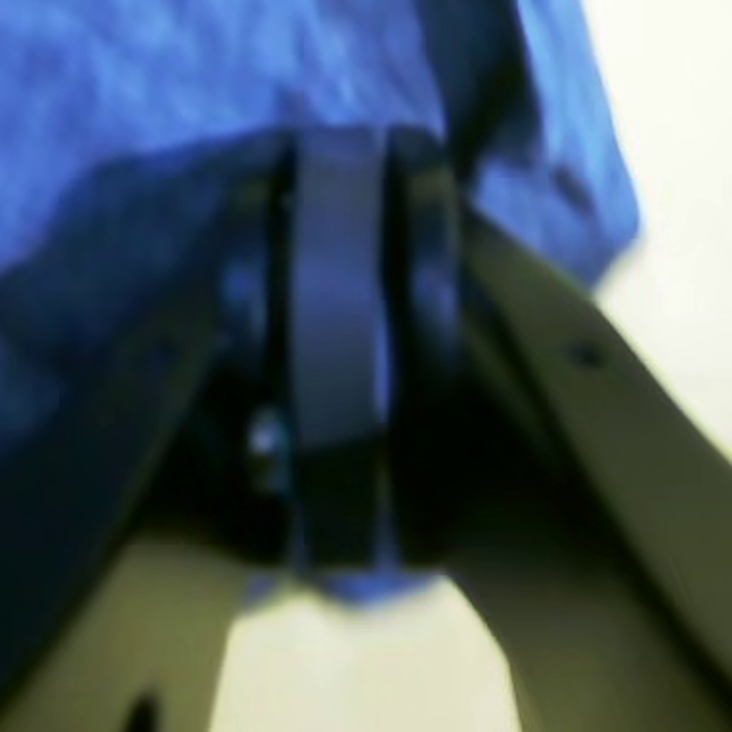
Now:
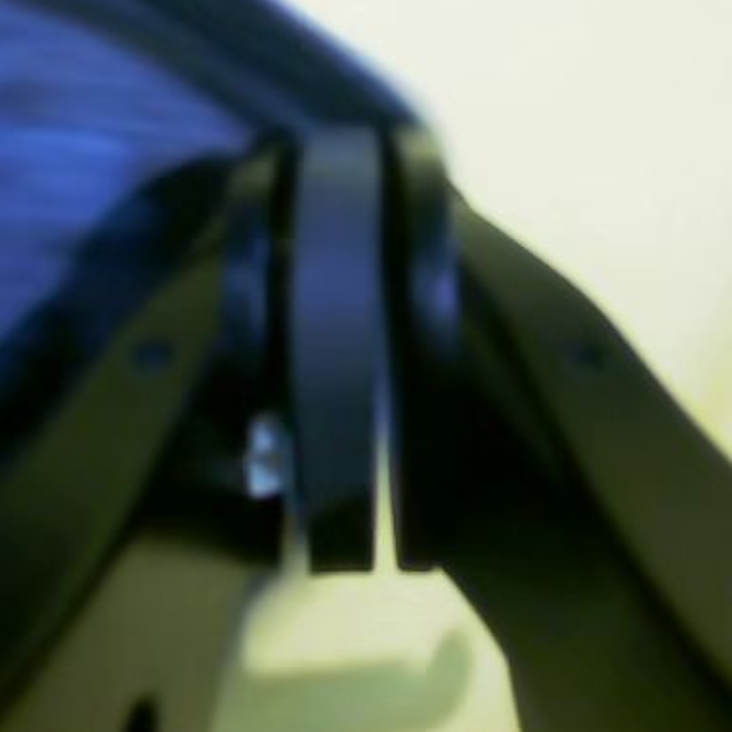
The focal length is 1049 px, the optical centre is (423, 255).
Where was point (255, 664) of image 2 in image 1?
hidden
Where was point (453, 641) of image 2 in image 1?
hidden
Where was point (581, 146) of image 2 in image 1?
out of view
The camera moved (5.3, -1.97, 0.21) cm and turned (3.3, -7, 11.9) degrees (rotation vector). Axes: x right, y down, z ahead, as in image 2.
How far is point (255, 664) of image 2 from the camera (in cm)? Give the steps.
Match in image 1: hidden, so can't triangulate
Estimated depth ≈ 15.3 cm
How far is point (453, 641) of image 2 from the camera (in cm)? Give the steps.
Match in image 1: hidden, so can't triangulate
Estimated depth ≈ 16.7 cm
